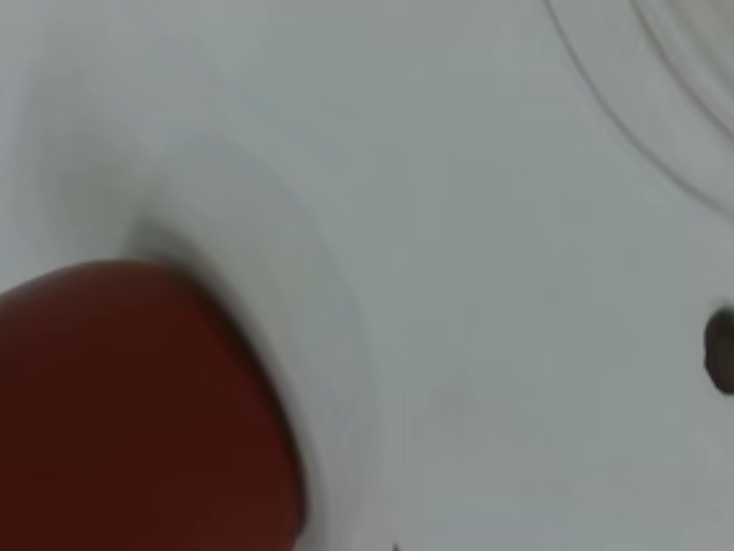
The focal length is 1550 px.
viewer distance to the point at <431, 358> - 28.2 centimetres
the lid seen at <610, 93> camera depth - 21.2 centimetres
nearer item, the point at <401, 187> vs the red cup seen at <93, 491> - the point at <401, 187>
lens-to-point at <342, 164> distance - 28.0 centimetres
